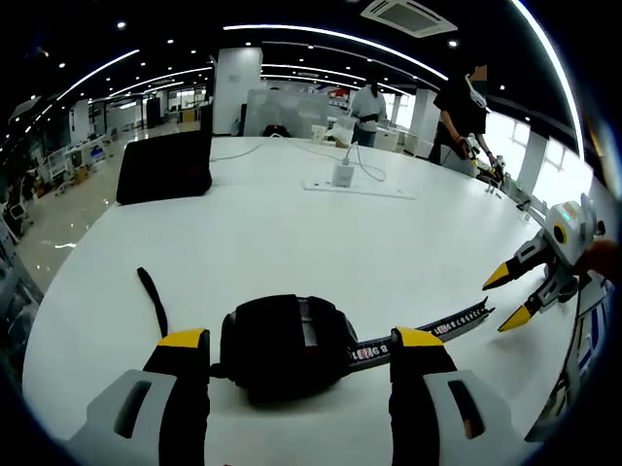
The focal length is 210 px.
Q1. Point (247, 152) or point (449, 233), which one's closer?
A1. When point (449, 233) and point (247, 152) are compared by distance to the camera, the closer is point (449, 233).

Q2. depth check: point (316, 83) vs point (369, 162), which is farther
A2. Out of point (316, 83) and point (369, 162), the one further from the camera is point (316, 83).

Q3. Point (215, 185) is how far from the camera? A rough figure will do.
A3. The z-distance from the camera to point (215, 185) is 0.42 meters.

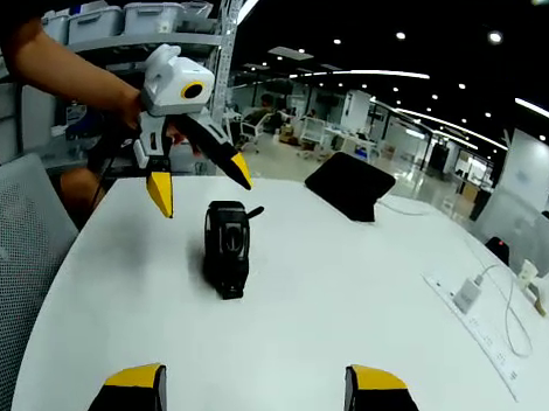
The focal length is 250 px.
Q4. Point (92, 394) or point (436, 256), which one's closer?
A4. When point (436, 256) and point (92, 394) are compared by distance to the camera, the closer is point (92, 394).

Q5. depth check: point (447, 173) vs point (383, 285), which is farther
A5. Out of point (447, 173) and point (383, 285), the one further from the camera is point (447, 173).

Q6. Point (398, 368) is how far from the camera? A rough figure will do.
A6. The z-distance from the camera to point (398, 368) is 0.20 meters.

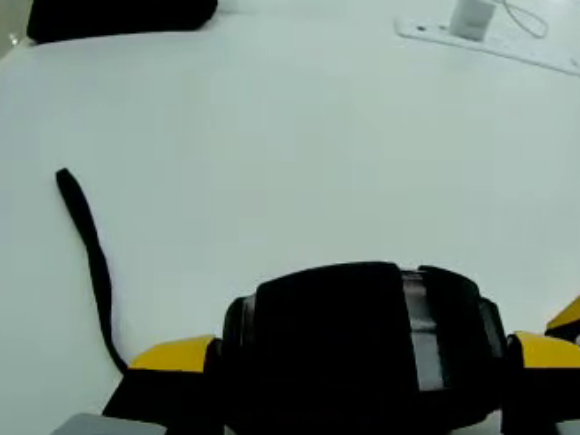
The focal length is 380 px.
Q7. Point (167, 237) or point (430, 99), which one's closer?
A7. When point (430, 99) and point (167, 237) are compared by distance to the camera, the closer is point (167, 237).

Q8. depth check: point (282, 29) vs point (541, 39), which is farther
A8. Out of point (282, 29) and point (541, 39), the one further from the camera is point (541, 39).

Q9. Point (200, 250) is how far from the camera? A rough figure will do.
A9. The z-distance from the camera to point (200, 250) is 0.20 meters.

